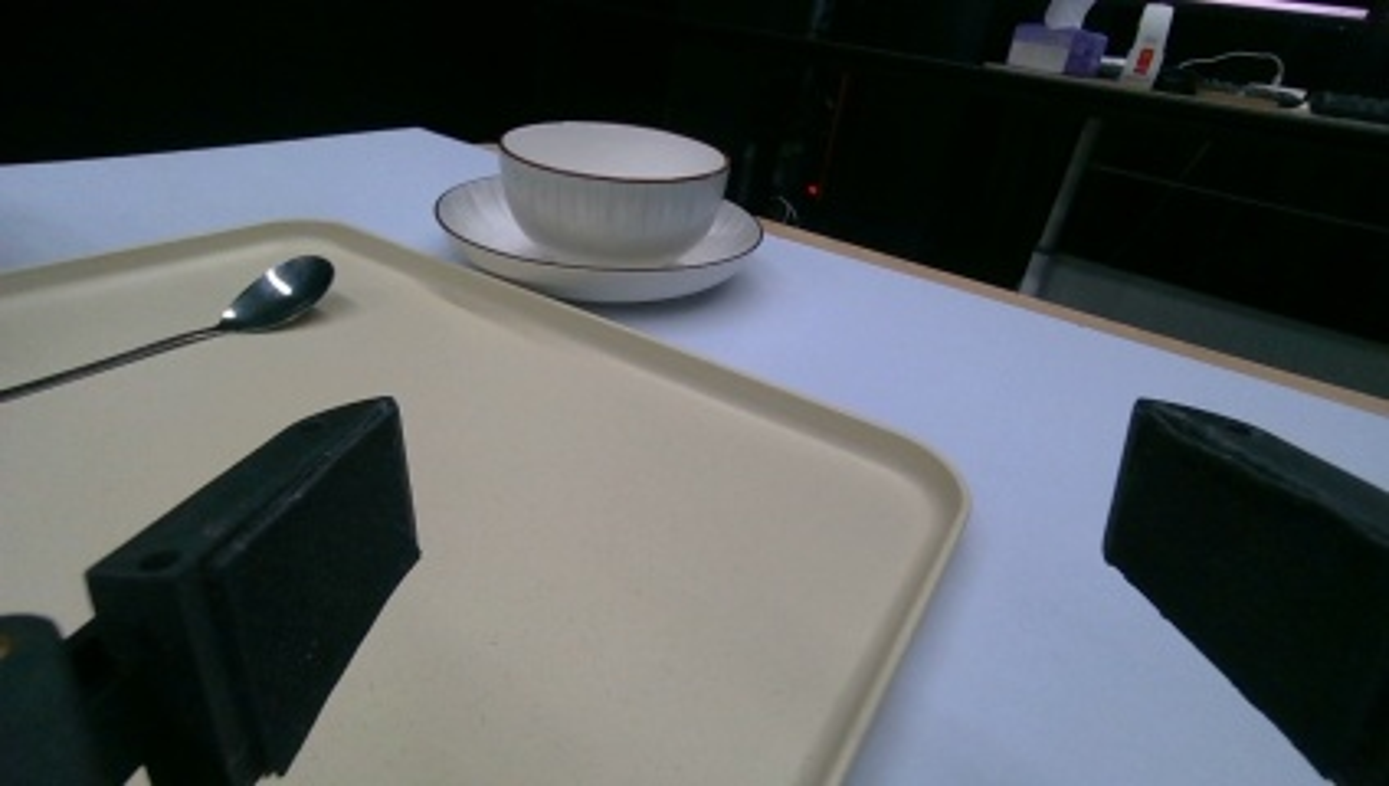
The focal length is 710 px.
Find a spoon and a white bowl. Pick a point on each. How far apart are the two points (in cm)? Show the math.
Spoon: pixel (293, 286), depth ≈ 30.4 cm
White bowl: pixel (614, 188), depth ≈ 31.1 cm
Gap in the image plane ≈ 14.4 cm
Depth gap = 31.1 - 30.4 = 0.7 cm
Straight-line distance = sqrt(gap in the image plane^2 + depth gap^2) = sqrt(14.4^2 + 0.7^2) = 14.4 cm
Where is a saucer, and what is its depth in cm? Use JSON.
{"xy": [571, 276], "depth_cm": 32.8}
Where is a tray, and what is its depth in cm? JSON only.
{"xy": [643, 630], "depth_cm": 18.3}
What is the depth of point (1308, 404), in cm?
34.9
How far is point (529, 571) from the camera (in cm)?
19.6
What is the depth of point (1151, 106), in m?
1.01
